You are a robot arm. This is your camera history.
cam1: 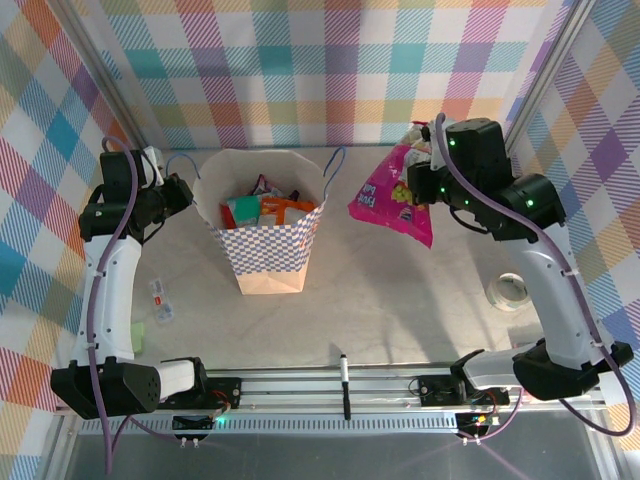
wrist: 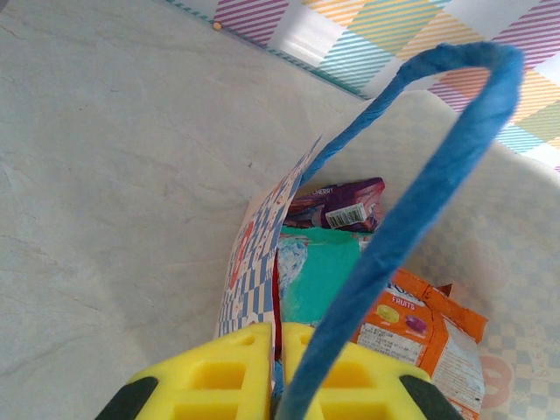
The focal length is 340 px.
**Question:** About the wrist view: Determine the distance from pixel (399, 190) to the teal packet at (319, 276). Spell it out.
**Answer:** eleven centimetres

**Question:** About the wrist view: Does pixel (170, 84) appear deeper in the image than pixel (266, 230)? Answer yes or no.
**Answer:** yes

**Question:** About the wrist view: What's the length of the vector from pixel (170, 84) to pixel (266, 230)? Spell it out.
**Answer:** thirty-five centimetres

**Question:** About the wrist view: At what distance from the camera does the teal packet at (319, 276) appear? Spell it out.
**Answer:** twenty-six centimetres

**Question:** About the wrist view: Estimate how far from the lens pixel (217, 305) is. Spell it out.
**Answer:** thirty-eight centimetres

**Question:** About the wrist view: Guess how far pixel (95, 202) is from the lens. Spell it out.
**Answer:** thirty-six centimetres

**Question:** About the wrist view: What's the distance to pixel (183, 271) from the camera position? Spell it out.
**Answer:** thirty-seven centimetres

